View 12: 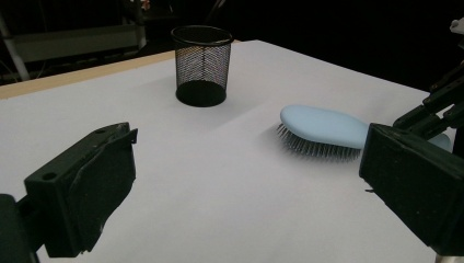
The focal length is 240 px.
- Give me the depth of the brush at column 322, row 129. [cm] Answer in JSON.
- {"answer_cm": 28.8}
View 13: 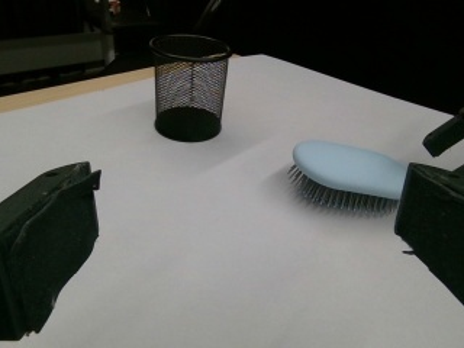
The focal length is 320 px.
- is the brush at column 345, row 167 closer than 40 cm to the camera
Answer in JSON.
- {"answer": true}
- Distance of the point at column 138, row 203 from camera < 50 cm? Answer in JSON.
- {"answer": true}
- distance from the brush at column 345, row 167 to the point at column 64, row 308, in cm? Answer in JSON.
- {"answer_cm": 25.0}
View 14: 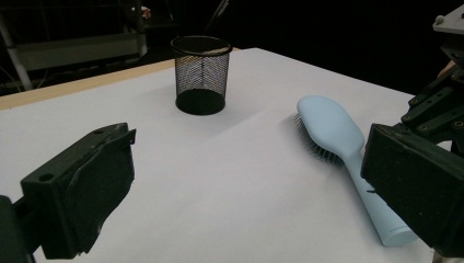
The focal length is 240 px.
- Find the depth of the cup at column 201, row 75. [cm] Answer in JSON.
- {"answer_cm": 33.3}
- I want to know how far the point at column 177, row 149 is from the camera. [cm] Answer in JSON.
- {"answer_cm": 30.1}
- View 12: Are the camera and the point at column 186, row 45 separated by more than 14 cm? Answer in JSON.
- {"answer": true}
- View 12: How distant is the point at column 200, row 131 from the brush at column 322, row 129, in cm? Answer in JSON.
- {"answer_cm": 15.5}
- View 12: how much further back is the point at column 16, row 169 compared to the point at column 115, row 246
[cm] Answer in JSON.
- {"answer_cm": 5.1}
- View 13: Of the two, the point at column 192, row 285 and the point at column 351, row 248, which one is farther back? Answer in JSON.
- {"answer": "point at column 351, row 248"}
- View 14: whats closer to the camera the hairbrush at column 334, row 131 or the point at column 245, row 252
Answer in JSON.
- {"answer": "point at column 245, row 252"}
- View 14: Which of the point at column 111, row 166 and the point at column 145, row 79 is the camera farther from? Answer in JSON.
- {"answer": "point at column 145, row 79"}
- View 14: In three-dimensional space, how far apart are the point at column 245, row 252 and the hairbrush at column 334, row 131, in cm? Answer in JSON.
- {"answer_cm": 18.1}
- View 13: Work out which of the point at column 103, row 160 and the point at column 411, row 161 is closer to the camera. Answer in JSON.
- {"answer": "point at column 103, row 160"}
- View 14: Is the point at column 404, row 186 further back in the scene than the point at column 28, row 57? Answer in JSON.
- {"answer": false}
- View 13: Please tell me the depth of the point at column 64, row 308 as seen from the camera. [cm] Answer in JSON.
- {"answer_cm": 19.0}
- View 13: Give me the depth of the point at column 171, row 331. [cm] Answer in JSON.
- {"answer_cm": 18.7}
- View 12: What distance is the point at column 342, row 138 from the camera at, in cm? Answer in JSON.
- {"answer_cm": 27.4}
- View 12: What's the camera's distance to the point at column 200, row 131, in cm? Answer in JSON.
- {"answer_cm": 31.7}
